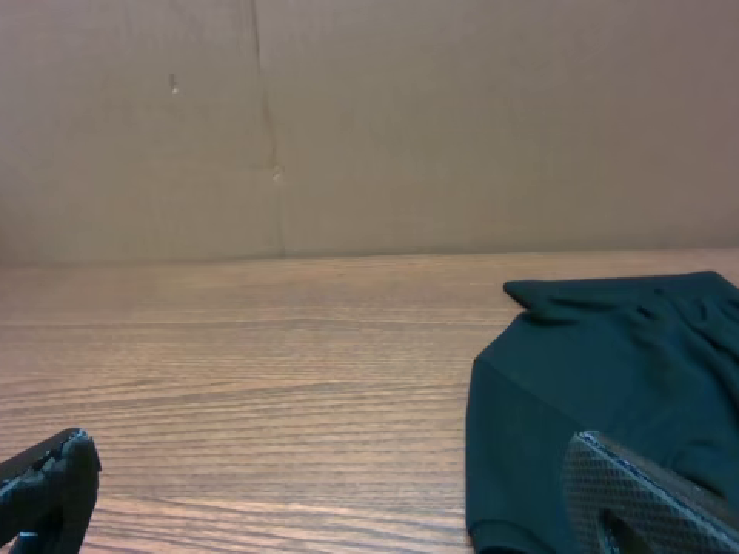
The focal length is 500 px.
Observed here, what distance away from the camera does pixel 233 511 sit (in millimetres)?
298

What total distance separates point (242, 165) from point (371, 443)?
37.5 centimetres

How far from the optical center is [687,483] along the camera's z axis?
0.07 meters

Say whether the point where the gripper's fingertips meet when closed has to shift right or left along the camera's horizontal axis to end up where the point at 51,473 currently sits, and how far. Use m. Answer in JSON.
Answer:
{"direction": "left", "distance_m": 0.043}

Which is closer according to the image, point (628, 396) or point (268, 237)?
point (628, 396)

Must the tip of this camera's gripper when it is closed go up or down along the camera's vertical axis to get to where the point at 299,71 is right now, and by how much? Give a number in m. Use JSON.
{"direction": "up", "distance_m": 0.255}

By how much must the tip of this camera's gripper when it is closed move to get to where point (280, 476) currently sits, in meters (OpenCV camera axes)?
(-0.050, 0.096, 0.229)

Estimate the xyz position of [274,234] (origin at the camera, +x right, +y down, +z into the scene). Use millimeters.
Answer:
(-122, -54, 630)

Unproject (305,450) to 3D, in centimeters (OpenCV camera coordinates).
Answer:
(-4.5, 11.9, 34.2)

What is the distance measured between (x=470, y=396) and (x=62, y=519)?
332 mm

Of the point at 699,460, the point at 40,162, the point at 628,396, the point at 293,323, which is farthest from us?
the point at 40,162

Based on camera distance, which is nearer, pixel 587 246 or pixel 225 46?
pixel 225 46

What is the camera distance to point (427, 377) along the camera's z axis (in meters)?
0.41

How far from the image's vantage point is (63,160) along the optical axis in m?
0.58

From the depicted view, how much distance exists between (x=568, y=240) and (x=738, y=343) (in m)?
0.24

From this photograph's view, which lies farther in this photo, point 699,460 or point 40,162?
point 40,162

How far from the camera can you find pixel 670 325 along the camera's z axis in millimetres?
445

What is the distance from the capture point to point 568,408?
1.206 ft

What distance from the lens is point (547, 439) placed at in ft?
1.12

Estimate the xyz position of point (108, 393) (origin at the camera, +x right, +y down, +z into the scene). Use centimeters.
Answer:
(-22.0, 9.8, 40.3)

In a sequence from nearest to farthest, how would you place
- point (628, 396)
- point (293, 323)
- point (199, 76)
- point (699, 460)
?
point (699, 460) → point (628, 396) → point (293, 323) → point (199, 76)

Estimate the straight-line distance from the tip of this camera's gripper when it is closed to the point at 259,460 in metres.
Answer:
0.27

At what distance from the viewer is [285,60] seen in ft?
1.72

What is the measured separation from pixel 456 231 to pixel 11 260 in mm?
610

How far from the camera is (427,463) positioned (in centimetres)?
33.0

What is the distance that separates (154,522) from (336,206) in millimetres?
406

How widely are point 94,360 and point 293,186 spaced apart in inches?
11.46
